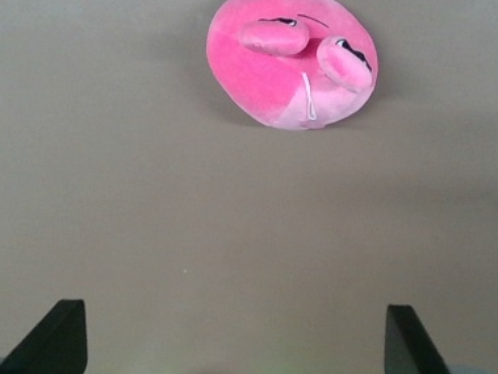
- Along the approach vector, what's the offset from the TCP to the pink toy at pixel (288, 53)? Roughly is fine. Tell me briefly.
- Estimated 30 cm.
- I need to line up with the pink toy at pixel (288, 53). How far sideways? Roughly is fine. Answer in a sentence.
- It comes to 3 cm right.
- Which direction along the image's vertical axis must the gripper shift to point at the pink toy at pixel (288, 53)? Answer in a sentence.
- Camera frame says up.
